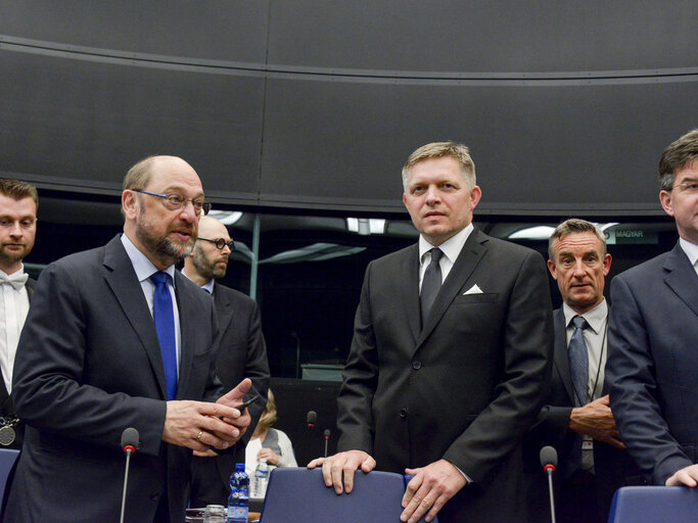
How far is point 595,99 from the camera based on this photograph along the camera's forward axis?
203 inches

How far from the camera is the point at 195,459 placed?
3152mm

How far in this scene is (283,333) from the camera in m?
5.11

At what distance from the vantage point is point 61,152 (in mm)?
5020

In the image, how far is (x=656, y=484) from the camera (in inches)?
72.8

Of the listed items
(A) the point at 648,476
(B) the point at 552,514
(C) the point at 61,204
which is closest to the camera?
(B) the point at 552,514

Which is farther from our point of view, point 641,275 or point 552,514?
point 641,275

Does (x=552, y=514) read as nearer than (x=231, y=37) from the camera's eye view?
Yes

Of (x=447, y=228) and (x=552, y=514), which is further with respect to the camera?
(x=447, y=228)

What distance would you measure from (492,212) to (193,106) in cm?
218

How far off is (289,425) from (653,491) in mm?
3498

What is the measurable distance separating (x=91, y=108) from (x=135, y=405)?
3780mm

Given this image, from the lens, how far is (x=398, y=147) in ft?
17.2

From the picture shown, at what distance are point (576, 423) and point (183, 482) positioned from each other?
1295 millimetres

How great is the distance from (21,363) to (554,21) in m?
4.57

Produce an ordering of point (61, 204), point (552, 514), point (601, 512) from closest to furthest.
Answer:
point (552, 514), point (601, 512), point (61, 204)

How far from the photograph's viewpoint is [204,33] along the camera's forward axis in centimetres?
537

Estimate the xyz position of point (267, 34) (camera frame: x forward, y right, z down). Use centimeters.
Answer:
(543, -59, -164)

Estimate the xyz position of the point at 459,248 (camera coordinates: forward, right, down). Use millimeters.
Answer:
(2281, 336, -39)

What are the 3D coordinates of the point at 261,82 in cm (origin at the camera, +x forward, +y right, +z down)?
(532, -62, -127)

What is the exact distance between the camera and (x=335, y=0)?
17.9 ft

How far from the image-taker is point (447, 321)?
6.96 ft

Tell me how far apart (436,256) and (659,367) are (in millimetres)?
701
